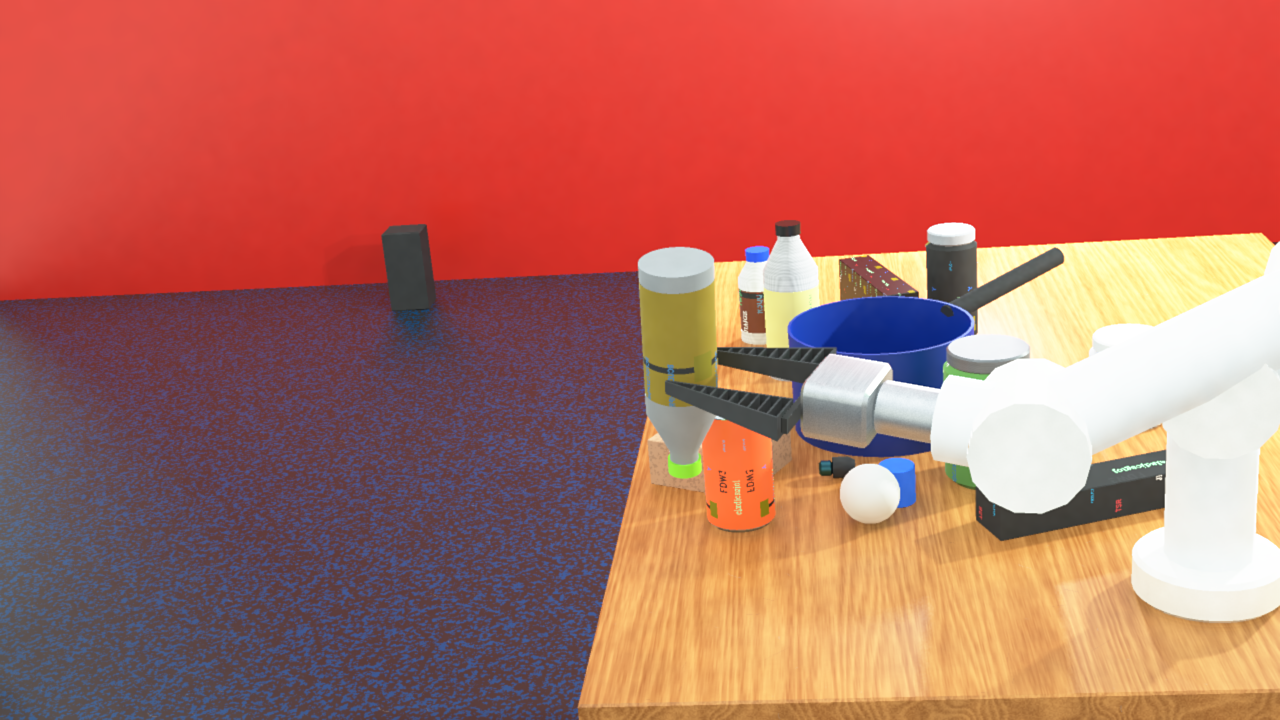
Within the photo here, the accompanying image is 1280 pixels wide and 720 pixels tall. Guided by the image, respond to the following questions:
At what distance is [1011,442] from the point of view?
1192 mm

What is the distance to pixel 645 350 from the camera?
134.6 cm

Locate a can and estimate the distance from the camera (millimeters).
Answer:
(738, 477), 1472 millimeters

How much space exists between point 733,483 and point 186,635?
5.045 feet

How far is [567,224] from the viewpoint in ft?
15.09

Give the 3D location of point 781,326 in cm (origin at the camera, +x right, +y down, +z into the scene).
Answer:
(16.8, -4.0, 185.5)

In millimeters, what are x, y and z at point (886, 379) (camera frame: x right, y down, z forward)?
(205, 16, 1297)

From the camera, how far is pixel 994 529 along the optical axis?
144.0 centimetres

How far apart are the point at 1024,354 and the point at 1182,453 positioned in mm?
265

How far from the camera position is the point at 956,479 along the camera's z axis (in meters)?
1.55

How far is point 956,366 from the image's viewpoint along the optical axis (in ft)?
4.96

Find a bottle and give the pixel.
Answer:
(678, 347)

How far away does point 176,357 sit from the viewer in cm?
419.4

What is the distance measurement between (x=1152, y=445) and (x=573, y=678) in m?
1.13

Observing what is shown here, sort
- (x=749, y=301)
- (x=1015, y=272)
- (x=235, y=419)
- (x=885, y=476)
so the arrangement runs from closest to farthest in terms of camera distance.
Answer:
1. (x=885, y=476)
2. (x=1015, y=272)
3. (x=749, y=301)
4. (x=235, y=419)

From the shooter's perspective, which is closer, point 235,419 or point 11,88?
point 235,419

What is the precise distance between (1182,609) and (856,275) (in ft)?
2.47

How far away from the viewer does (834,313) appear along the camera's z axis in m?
1.78

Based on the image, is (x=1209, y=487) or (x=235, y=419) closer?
(x=1209, y=487)
